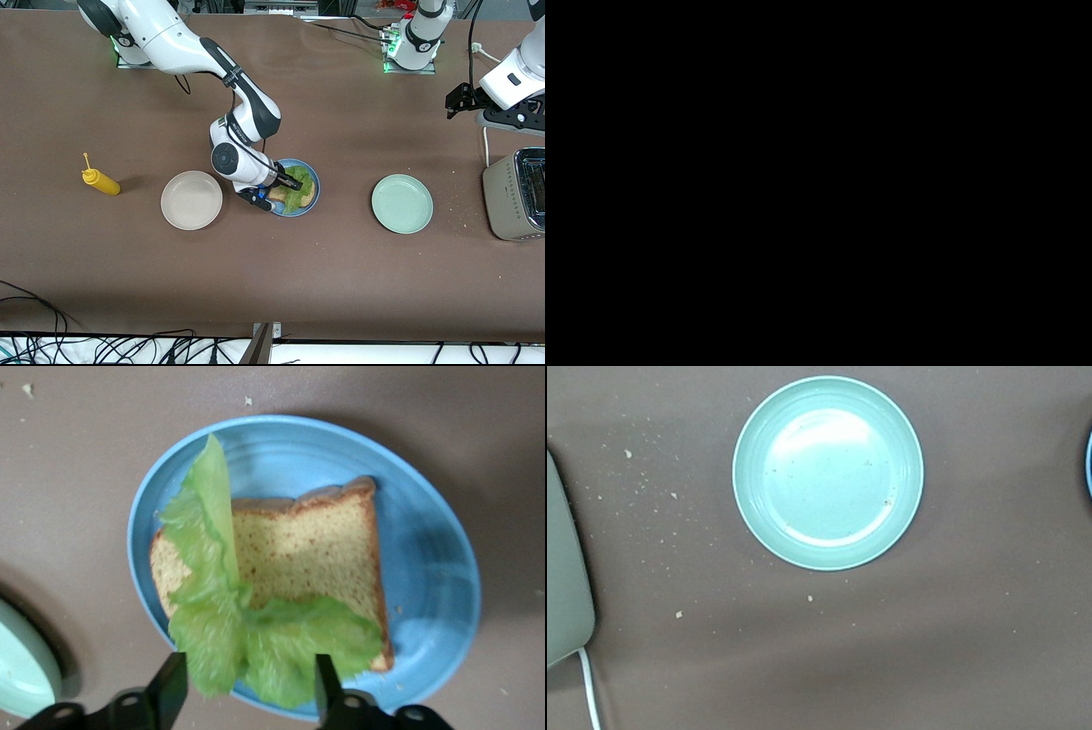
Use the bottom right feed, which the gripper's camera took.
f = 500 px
Set the gripper width for the pale green plate near x=829, y=473: how wide is it (inches)? Just the number.

7.9

the depth at the pale green plate near x=829, y=473 (inches)? Just the number.

20.9

